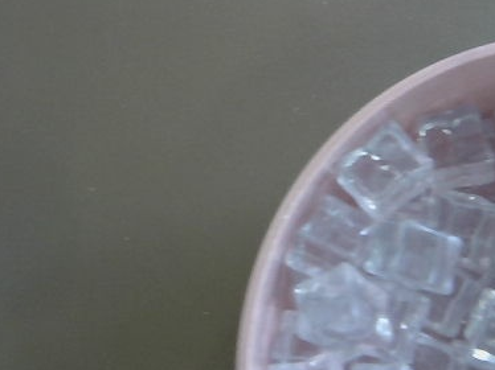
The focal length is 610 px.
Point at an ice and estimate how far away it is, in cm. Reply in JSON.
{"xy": [385, 172], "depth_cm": 20.5}
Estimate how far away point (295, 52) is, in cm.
28.8
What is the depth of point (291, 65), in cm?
28.7
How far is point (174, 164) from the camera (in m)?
0.279
